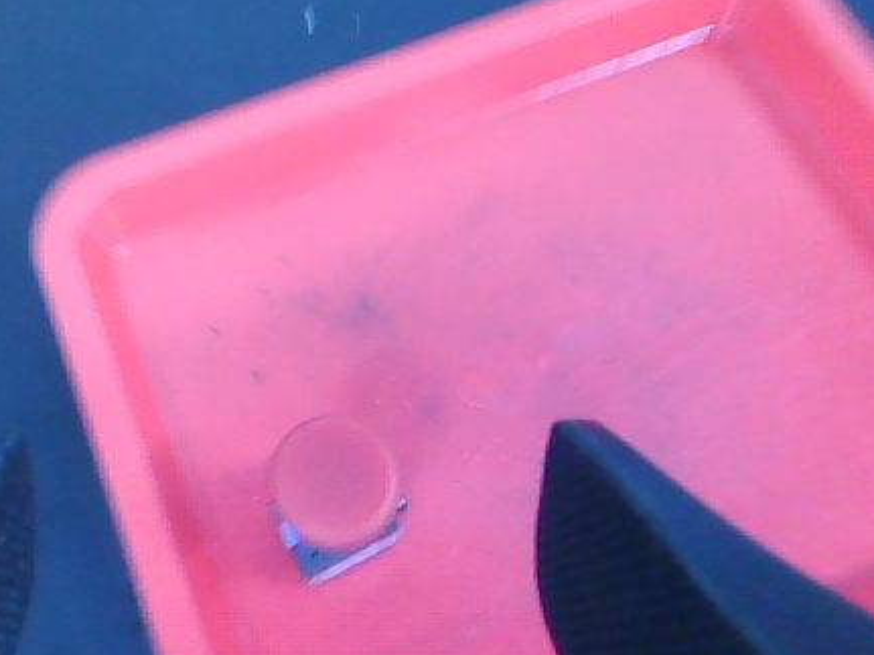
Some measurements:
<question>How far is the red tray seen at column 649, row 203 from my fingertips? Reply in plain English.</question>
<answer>Around 33.1 centimeters to the red tray seen at column 649, row 203.</answer>
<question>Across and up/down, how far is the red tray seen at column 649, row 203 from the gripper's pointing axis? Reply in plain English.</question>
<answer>The alignment correction needed for the red tray seen at column 649, row 203 in the gripper's own frame is 15.1 centimeters to the right and 6.6 centimeters down.</answer>
